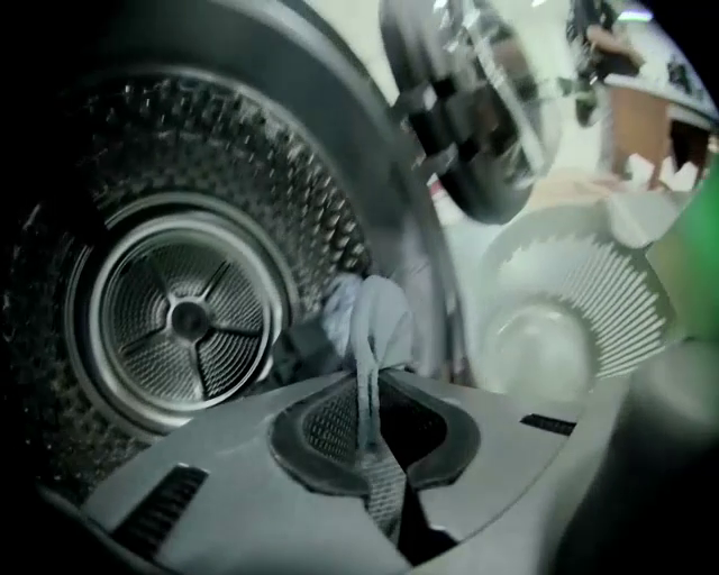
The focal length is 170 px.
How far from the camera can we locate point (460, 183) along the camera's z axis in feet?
0.55

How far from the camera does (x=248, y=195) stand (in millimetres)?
317

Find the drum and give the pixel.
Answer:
[185, 320]

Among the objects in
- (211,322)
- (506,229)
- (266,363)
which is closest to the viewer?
(506,229)

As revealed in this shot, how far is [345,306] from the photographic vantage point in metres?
0.26

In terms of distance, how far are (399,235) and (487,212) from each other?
0.463 ft

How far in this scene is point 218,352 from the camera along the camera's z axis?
331mm

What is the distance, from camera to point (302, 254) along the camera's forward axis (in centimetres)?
41.0

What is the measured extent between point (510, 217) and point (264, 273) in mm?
556

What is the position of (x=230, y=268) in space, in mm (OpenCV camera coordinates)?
(-346, -46, 375)

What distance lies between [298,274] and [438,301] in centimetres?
38.8

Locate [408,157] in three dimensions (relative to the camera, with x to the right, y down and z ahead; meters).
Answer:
(0.044, -0.128, 0.143)

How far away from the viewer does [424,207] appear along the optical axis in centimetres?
17.2

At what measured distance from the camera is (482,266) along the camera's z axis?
203 mm

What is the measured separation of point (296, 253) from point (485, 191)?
1.364 feet

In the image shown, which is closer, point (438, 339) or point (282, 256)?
point (438, 339)

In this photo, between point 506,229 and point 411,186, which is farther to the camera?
point 506,229

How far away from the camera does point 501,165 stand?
0.478 ft
